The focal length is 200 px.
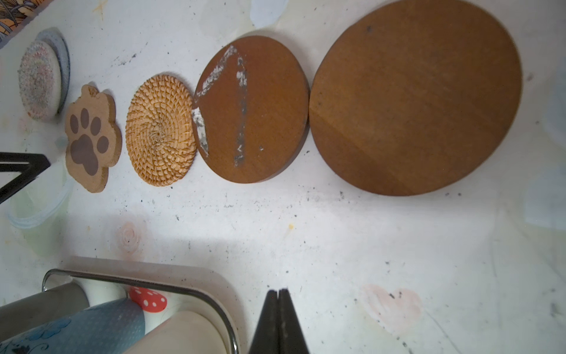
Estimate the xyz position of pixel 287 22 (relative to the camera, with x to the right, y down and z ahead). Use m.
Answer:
(0.008, -0.121, 0.156)

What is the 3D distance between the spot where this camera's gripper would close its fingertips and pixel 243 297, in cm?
10.4

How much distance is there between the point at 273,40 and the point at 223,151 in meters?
0.089

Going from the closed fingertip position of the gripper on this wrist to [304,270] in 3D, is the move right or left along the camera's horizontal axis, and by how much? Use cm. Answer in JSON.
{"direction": "right", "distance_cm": 2.3}

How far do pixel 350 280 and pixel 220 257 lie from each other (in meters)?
0.117

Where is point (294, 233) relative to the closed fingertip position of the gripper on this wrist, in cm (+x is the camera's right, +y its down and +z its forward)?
(1.5, -1.5, 6.7)

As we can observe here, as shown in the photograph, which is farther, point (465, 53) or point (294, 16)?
point (294, 16)

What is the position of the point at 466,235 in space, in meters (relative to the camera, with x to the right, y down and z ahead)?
(0.115, 0.027, 0.120)

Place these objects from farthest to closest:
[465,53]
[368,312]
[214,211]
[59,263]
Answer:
1. [59,263]
2. [214,211]
3. [368,312]
4. [465,53]

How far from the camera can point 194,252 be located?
0.670 feet

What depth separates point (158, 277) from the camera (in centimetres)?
22.6

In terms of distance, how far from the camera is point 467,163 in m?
0.109

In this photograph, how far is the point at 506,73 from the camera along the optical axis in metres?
0.101

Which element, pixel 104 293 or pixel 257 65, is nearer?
pixel 257 65

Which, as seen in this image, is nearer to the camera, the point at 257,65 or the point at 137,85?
the point at 257,65

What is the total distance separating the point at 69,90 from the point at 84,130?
0.074 meters

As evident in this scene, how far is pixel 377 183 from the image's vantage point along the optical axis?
127 mm

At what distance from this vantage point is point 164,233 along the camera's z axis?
22.0cm

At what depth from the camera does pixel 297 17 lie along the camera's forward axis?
0.152m

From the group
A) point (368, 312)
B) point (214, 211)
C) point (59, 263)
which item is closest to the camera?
point (368, 312)

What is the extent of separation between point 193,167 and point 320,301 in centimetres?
16.3

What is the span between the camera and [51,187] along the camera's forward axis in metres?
0.312

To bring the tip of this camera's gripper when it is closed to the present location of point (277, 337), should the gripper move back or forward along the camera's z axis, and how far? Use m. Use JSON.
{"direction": "back", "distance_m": 0.030}

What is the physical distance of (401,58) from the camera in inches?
4.64

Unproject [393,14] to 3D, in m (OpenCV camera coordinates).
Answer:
(0.069, -0.097, 0.119)

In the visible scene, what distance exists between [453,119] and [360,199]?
0.066 m

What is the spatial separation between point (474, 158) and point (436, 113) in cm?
3.0
